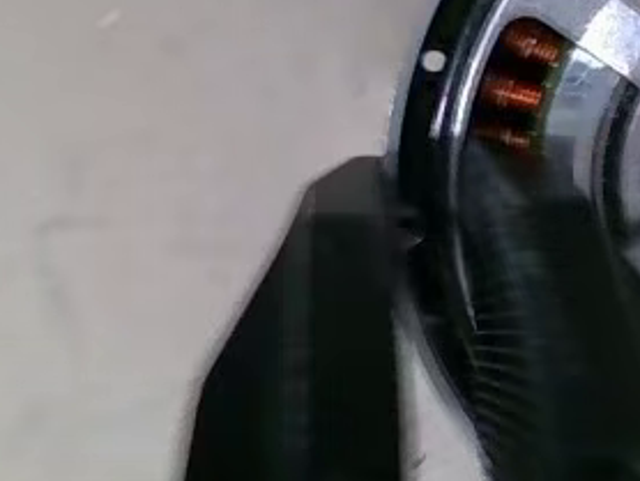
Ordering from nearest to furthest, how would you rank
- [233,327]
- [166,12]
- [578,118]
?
[233,327]
[578,118]
[166,12]

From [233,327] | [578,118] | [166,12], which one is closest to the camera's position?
[233,327]

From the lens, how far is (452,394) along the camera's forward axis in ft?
0.329

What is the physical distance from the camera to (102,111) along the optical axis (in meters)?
0.138

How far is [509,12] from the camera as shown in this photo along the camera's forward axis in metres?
0.092

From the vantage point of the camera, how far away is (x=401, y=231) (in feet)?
0.332

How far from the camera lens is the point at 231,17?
0.130 meters

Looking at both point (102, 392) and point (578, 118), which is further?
point (102, 392)

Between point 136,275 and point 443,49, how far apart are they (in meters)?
0.067

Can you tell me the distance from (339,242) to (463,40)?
0.103 feet

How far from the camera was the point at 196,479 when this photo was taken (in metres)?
0.065

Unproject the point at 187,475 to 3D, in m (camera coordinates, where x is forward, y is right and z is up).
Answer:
(0.066, -0.009, -0.016)

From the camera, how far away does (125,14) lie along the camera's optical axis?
5.28 inches

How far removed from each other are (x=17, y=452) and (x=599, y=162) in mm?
106

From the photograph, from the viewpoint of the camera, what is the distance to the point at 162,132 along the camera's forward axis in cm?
13.6

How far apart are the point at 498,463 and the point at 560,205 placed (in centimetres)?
2.2

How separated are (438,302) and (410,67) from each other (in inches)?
1.01

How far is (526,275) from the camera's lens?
0.071 metres

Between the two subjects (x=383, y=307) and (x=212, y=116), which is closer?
(x=383, y=307)

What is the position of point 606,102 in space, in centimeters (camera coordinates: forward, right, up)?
(9.4, 3.0, 1.5)

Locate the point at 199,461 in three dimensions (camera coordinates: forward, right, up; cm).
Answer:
(6.6, -0.8, -1.5)
